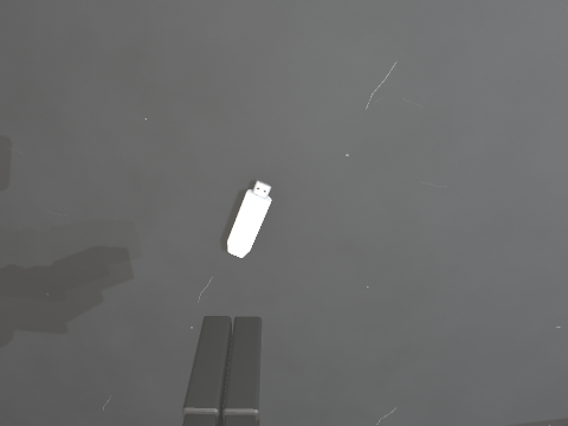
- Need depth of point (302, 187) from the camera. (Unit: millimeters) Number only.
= 187
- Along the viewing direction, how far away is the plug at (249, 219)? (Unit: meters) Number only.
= 0.190
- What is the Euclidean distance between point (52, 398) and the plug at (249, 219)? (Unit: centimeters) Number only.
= 25.0
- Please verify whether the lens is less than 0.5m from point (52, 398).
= Yes.
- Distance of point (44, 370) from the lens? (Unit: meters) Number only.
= 0.274
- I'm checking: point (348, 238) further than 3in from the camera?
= Yes.
